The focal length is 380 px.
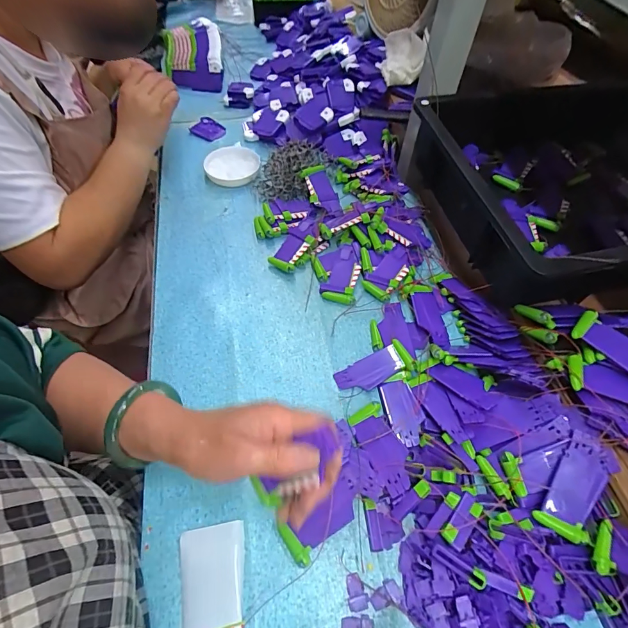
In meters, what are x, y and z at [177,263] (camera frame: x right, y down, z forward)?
(-0.196, -0.072, 0.545)

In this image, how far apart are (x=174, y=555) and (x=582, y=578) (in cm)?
36.0

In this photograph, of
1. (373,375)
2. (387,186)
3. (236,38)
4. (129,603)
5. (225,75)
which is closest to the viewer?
(129,603)

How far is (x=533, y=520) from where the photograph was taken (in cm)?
34.1

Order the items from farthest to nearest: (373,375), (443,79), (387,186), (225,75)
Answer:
1. (225,75)
2. (387,186)
3. (443,79)
4. (373,375)

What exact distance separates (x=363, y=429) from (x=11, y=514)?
11.31 inches

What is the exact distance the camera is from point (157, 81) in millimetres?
551

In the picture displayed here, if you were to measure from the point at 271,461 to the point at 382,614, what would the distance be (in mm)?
188

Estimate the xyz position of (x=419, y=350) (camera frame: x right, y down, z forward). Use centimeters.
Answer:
(12.9, 4.5, 46.2)

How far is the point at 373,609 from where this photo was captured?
0.325 metres

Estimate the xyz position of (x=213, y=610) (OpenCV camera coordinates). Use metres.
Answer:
(-0.084, 0.247, 0.315)

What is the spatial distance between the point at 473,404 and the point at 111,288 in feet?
2.139

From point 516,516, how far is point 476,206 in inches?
12.43

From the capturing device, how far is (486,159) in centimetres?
57.2

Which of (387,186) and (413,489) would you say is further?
(387,186)

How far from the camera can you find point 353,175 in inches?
24.75

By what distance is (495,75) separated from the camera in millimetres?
582

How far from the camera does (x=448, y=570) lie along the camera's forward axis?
31.9 cm

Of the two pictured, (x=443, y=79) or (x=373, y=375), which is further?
(x=443, y=79)

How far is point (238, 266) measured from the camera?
54.0cm

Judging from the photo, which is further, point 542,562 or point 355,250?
point 355,250

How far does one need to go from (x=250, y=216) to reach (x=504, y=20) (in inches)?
19.51

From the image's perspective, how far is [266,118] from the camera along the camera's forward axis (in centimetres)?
71.5
